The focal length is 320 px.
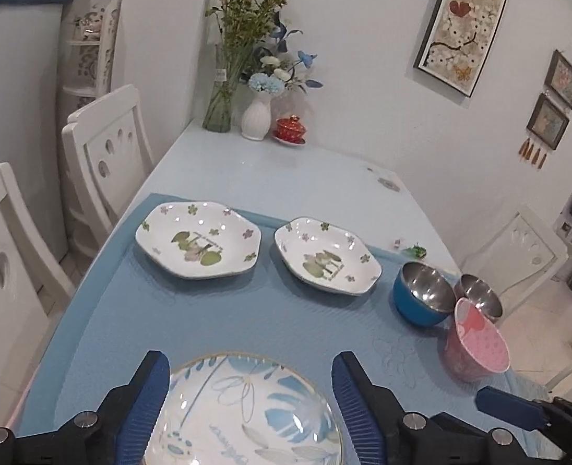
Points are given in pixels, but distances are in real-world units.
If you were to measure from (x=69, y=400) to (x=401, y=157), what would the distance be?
45.51 inches

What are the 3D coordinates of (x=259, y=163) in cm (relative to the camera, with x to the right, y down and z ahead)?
(-6.4, -17.7, 80.5)

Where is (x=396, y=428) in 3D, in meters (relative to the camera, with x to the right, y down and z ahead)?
(0.031, 0.050, 0.070)

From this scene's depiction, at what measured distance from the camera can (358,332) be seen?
0.420 m

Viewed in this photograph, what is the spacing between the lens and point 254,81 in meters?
0.831

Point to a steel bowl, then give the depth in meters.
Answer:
(480, 294), 0.539 meters

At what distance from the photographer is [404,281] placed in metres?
0.465

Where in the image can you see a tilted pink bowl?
(478, 349)

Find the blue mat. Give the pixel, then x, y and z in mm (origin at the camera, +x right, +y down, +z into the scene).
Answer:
(251,312), at (-42, 100, 389)

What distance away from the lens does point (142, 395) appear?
7.8 centimetres

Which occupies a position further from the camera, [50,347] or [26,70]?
[26,70]

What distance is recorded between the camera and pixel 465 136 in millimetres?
1038

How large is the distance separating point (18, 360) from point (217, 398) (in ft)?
0.907

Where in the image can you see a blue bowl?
(424, 294)

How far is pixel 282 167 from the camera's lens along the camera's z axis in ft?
2.707

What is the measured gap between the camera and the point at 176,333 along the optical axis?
1.075 feet

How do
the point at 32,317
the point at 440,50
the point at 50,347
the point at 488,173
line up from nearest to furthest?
the point at 50,347 < the point at 32,317 < the point at 440,50 < the point at 488,173

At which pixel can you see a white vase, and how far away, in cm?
(257, 114), 89.5 cm

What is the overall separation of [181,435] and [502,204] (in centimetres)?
146.8

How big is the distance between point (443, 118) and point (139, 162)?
993 mm

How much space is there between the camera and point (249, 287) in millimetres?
425

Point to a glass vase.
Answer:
[220, 104]

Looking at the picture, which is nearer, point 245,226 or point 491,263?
point 245,226
